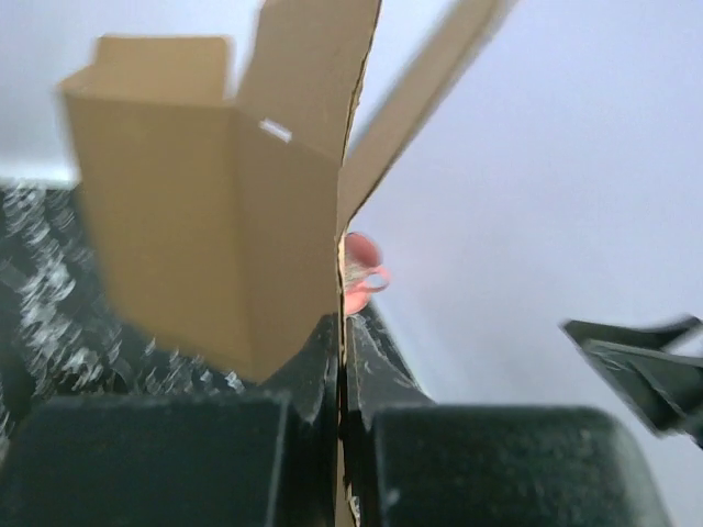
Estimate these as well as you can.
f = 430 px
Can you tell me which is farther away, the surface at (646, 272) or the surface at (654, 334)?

My answer is the surface at (646, 272).

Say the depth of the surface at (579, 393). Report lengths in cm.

Roughly 74.3 cm.

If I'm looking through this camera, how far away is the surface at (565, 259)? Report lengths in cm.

Estimated at 74.0 cm.

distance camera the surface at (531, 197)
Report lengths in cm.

Around 77.0 cm.

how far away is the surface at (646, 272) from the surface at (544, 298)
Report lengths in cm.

Around 16.4 cm, point to point.

